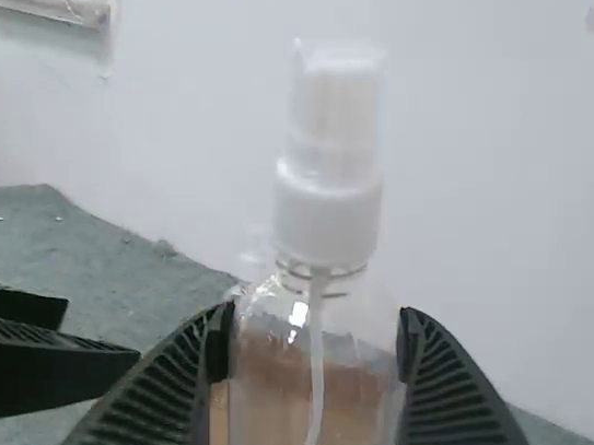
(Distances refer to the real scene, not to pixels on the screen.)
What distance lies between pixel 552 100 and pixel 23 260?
0.531 metres

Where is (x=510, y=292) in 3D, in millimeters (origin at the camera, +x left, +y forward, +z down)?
(-192, 439, 63)

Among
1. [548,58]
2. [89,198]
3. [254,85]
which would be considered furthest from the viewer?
[89,198]

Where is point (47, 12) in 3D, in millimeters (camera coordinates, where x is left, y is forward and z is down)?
(306, 614, -259)

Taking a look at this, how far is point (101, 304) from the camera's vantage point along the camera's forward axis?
475 millimetres

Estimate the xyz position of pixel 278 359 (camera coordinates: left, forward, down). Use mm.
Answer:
(4, 116, 32)

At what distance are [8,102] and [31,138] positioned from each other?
0.230ft

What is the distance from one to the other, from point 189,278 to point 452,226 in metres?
0.288

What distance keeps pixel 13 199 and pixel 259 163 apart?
1.170 feet

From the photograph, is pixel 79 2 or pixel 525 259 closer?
pixel 525 259

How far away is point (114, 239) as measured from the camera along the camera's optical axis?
604 mm

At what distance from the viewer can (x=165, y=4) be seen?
55.7 centimetres

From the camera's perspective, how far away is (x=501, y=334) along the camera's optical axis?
44.5 cm

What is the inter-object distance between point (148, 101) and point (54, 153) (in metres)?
0.174

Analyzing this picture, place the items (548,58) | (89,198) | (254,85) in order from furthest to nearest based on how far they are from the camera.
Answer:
(89,198) → (254,85) → (548,58)

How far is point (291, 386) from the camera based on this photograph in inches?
4.59

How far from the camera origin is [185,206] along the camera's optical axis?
588 mm

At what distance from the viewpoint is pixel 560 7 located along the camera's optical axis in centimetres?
39.3

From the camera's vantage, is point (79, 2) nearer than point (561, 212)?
No

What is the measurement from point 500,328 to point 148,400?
41.7 centimetres

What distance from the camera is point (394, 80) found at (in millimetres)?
460

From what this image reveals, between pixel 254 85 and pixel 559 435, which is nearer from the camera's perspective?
pixel 559 435

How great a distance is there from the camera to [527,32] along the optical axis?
1.328 ft
